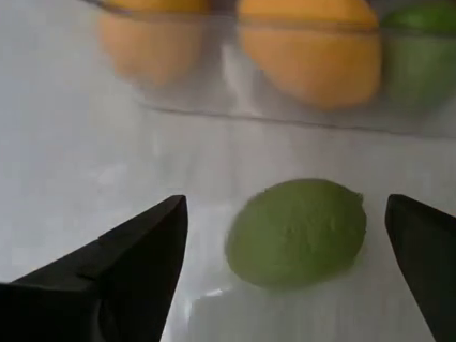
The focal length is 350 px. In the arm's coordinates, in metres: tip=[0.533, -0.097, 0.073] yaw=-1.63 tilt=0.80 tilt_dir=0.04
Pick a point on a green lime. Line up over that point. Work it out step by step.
Green lime: pixel (298, 232)
Where the gripper would land: (288, 231)
Error right in the picture ≈ 0.003 m
Error up in the picture ≈ 0.000 m
Picture right, in the arm's axes = (cos(yaw), sin(yaw)) = (cos(-1.63), sin(-1.63)) = (-0.059, -0.998)
Picture up, in the arm's axes = (-sin(yaw), cos(yaw)) = (0.998, -0.059)
Move = error right × picture right + error up × picture up = 0.003 × (-0.059, -0.998) + 0.000 × (0.998, -0.059) = (0.000, -0.003) m
Target = tip + move = (0.533, -0.097) + (0.000, -0.003) = (0.533, -0.100) m
Length of the move = √(0.000² + (-0.003)²) = 0.003 m
Lined up to begin with (within 0.02 m)? 0.003 < 0.02, so yes
